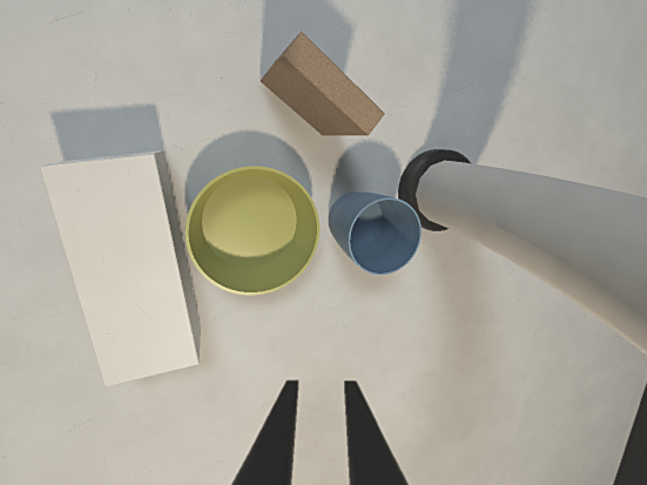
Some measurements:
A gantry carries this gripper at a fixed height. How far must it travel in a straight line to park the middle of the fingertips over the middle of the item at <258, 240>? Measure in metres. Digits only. 0.006
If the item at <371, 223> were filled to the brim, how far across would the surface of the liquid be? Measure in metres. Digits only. 0.068
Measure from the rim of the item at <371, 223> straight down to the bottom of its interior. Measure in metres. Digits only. 0.069
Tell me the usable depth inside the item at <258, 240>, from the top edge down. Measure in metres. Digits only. 0.043
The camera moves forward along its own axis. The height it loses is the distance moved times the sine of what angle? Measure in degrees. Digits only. 67
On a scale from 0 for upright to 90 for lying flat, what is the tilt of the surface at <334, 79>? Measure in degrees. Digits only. 90
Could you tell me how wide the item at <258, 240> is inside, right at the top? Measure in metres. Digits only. 0.112
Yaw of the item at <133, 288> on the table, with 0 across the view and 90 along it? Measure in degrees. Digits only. 84
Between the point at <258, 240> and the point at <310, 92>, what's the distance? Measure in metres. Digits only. 0.164
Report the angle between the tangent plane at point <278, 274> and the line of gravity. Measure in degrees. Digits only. 13
